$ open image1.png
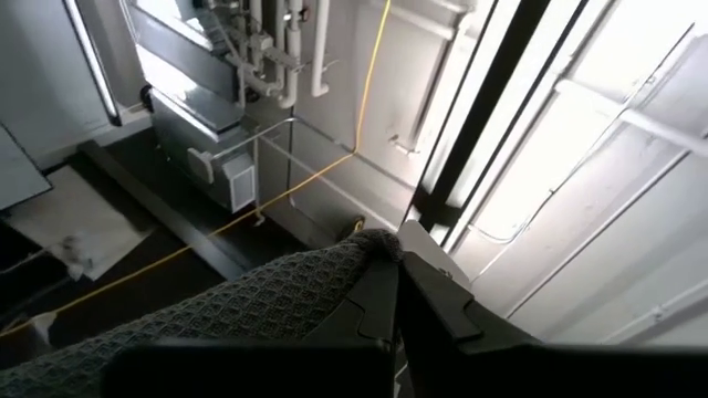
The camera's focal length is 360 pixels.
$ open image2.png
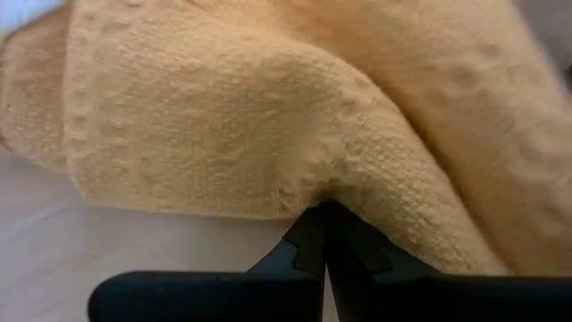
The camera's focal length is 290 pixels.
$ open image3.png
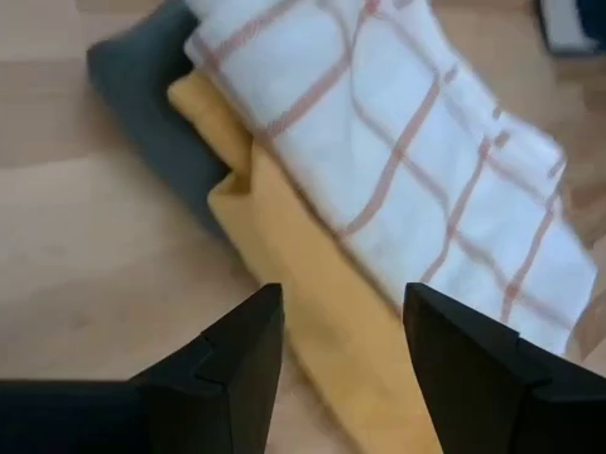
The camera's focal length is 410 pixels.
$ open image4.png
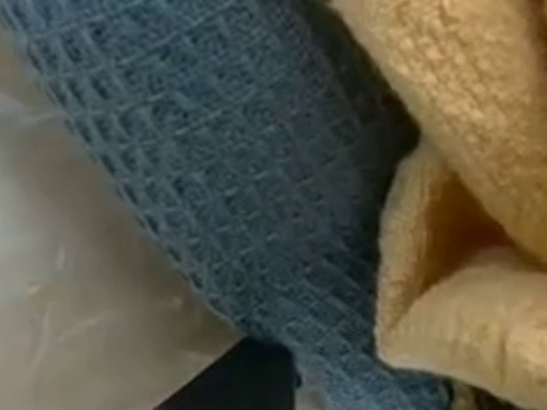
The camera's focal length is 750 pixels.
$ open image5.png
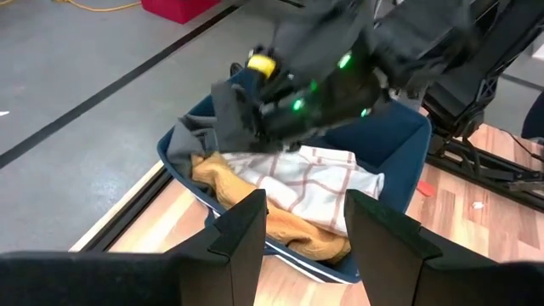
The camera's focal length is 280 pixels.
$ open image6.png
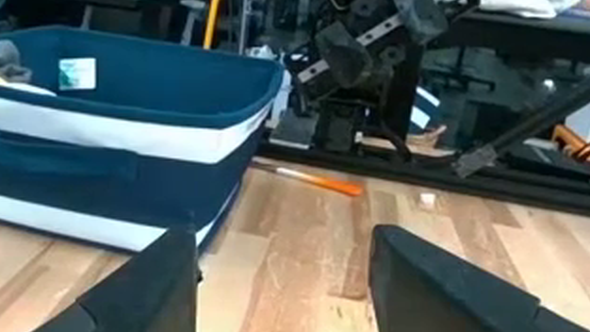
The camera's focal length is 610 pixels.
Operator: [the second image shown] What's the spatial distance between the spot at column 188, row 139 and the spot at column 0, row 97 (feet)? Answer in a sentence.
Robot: A string stretched from the spot at column 188, row 139 to the spot at column 0, row 97 would measure 0.2 feet.
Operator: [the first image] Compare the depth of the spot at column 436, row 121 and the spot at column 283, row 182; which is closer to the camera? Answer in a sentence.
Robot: Between the spot at column 436, row 121 and the spot at column 283, row 182, the one more in the foreground is the spot at column 436, row 121.
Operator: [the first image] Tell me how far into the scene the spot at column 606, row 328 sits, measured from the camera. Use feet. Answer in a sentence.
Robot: In camera coordinates, the spot at column 606, row 328 has a depth of 6.5 feet.
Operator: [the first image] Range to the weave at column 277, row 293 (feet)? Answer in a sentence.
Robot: The photo places the weave at column 277, row 293 at a depth of 0.3 feet.
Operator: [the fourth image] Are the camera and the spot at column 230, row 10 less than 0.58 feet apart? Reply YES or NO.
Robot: YES
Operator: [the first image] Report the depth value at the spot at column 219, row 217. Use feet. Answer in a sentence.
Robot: Along the camera's viewing axis, the spot at column 219, row 217 is 10.6 feet out.
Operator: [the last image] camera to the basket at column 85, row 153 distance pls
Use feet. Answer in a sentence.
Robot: In camera coordinates, the basket at column 85, row 153 has a depth of 1.5 feet.
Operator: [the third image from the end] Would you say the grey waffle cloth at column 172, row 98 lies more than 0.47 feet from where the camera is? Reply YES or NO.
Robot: NO
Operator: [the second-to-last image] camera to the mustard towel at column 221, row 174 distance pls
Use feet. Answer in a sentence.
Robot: The depth of the mustard towel at column 221, row 174 is 1.1 feet.
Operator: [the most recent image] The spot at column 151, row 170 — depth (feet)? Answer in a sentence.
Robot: The camera's distance to the spot at column 151, row 170 comes out to 1.5 feet.
